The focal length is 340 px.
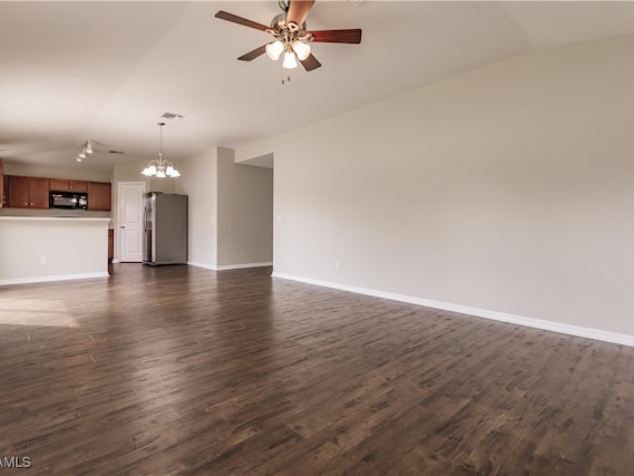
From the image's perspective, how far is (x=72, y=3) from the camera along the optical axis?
2.32 meters

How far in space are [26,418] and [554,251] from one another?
4.15 metres

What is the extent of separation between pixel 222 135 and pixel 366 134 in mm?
2867

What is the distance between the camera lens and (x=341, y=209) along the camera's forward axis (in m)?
5.29

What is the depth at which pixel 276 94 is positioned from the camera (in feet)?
14.1

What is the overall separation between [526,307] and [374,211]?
215cm

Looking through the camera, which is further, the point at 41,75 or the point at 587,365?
the point at 41,75

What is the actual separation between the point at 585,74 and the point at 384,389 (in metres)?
3.30

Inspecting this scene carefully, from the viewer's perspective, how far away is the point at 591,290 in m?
3.12

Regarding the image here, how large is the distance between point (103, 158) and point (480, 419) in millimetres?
9274

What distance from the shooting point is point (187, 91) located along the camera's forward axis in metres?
4.17

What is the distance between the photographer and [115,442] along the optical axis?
5.04 feet

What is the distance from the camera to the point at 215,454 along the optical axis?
1.48 metres

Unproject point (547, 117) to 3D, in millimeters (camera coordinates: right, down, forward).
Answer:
(2222, -1162, 3322)

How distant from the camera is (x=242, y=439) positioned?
1.58 m

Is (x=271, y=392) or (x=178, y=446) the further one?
(x=271, y=392)

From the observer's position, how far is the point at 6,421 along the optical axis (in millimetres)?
1669

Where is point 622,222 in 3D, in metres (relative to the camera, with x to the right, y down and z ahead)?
(2.63, -0.13, 2.98)

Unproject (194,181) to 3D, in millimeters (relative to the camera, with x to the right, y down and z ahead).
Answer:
(-2946, -1364, 8094)

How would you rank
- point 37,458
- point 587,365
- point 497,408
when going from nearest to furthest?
point 37,458
point 497,408
point 587,365

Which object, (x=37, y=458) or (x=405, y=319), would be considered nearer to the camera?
(x=37, y=458)

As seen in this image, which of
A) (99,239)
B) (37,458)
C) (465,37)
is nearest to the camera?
(37,458)

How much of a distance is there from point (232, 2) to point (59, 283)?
5221mm
